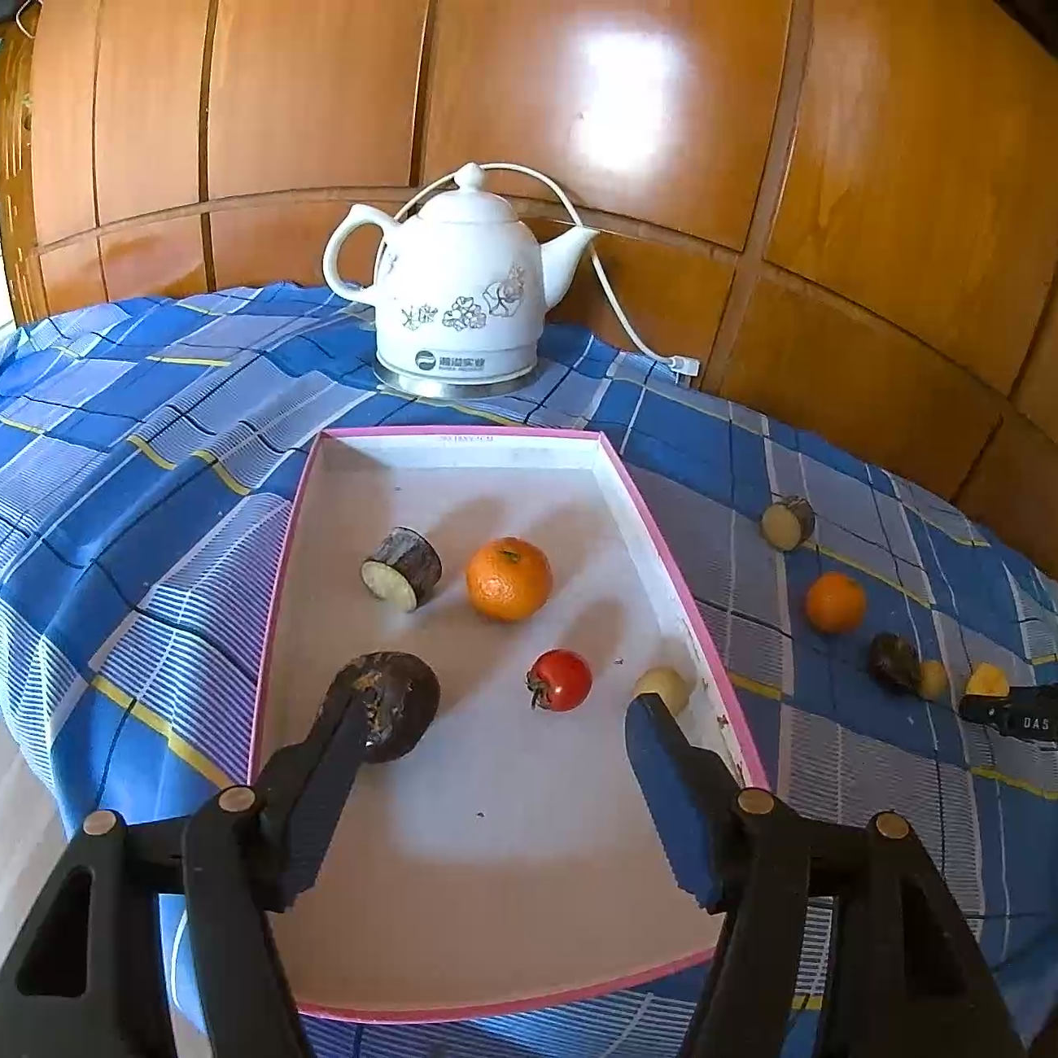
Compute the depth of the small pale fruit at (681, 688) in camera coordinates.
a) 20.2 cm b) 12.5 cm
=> a
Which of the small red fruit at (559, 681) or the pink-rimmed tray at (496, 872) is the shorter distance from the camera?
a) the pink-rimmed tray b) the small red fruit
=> a
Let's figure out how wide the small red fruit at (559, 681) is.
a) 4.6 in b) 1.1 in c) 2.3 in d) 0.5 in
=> b
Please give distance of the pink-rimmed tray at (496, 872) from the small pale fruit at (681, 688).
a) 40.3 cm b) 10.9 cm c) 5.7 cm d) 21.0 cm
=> b
